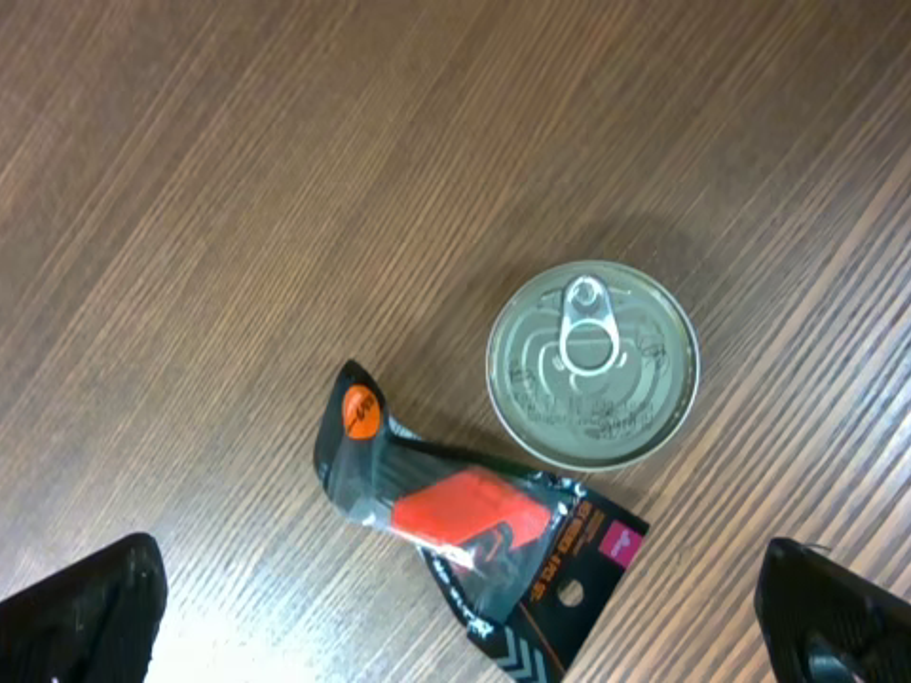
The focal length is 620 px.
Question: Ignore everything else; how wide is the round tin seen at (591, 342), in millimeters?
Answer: 77 mm

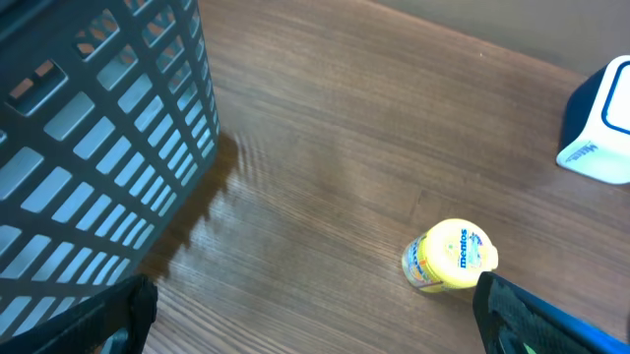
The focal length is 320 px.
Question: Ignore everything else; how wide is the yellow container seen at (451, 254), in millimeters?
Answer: 53 mm

